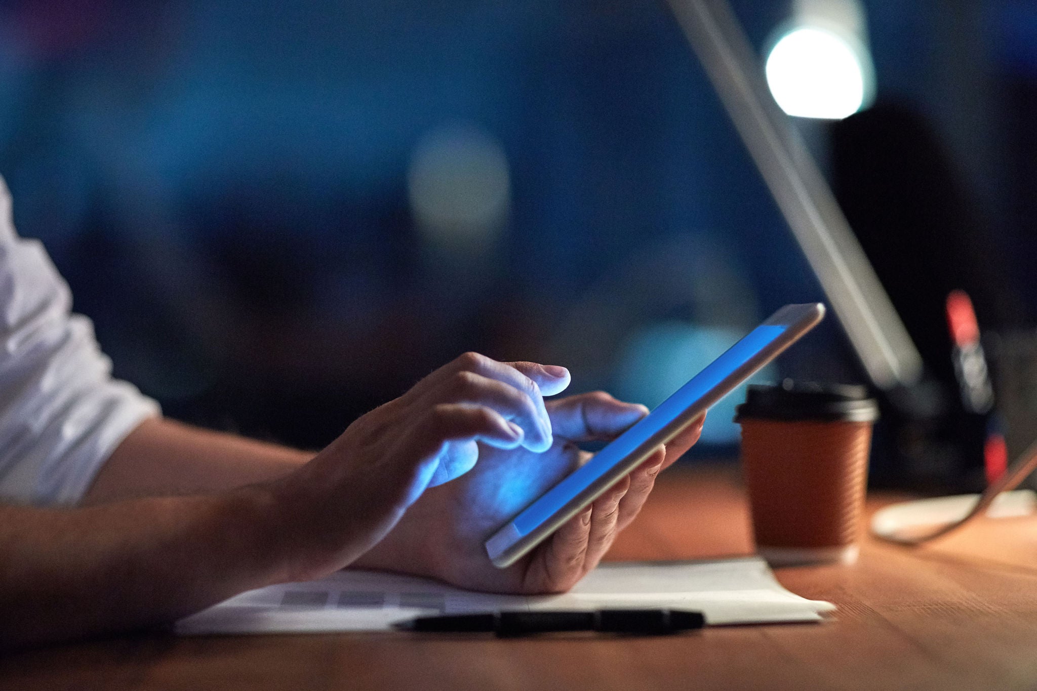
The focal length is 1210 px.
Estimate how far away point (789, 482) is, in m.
0.709
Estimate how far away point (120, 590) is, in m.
0.530
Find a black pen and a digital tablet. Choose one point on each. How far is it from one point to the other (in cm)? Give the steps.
Black pen: pixel (561, 621), depth ≈ 54.4 cm
Digital tablet: pixel (651, 433), depth ≈ 53.3 cm
Offset in the image plane ≈ 9.4 cm
Depth offset = 54.4 − 53.3 = 1.1 cm
Total distance = √(offset in the image plane² + depth offset²) = √(9.4² + 1.1²) = 9.5 cm
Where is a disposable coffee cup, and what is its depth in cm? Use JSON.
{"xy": [807, 469], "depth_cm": 70.7}
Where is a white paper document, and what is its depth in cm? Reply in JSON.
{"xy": [436, 598], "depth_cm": 61.3}
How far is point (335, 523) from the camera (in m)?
0.543
